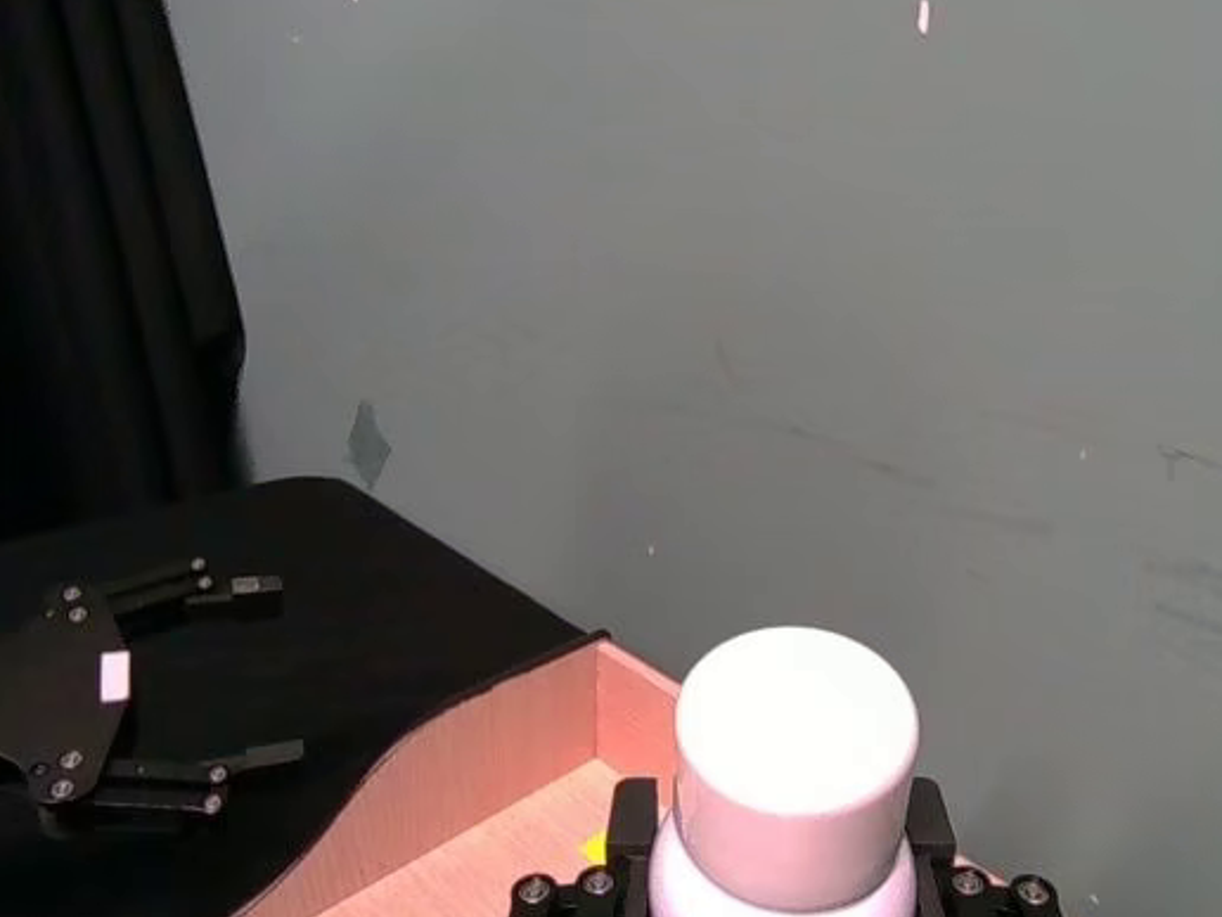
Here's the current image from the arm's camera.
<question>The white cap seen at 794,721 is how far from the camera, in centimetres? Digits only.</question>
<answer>12.6</answer>
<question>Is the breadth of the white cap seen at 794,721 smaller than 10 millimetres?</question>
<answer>no</answer>
